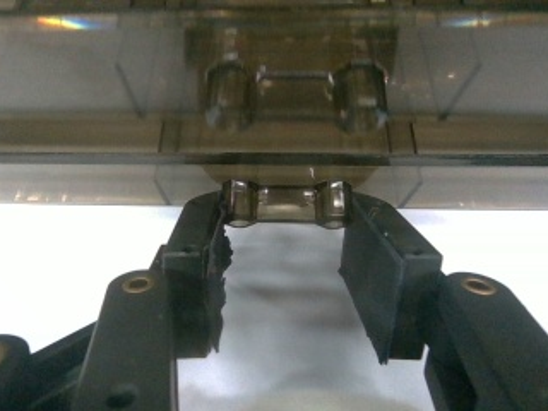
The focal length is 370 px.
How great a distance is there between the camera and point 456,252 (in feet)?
0.384

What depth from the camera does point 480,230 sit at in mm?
120

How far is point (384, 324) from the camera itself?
3.01 inches

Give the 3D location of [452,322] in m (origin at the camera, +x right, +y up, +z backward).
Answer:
(0.030, -0.020, -0.065)

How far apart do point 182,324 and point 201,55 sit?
5.2cm

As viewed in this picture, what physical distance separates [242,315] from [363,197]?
4.9cm

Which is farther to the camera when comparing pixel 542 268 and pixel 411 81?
pixel 542 268

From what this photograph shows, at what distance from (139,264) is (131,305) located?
55mm

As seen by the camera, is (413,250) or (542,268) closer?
(413,250)

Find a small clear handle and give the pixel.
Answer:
[285,201]

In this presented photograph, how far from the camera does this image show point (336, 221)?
8.8 centimetres

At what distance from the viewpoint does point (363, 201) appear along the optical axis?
0.292 feet

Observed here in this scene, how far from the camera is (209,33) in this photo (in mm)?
67

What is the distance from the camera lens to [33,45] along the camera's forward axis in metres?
0.058

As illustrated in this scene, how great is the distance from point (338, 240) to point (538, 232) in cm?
6.2

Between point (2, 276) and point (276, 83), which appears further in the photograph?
point (2, 276)

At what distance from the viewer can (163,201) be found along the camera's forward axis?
4.33 inches

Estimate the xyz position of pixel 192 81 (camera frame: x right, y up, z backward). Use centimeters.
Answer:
(-1.7, 2.6, -7.7)
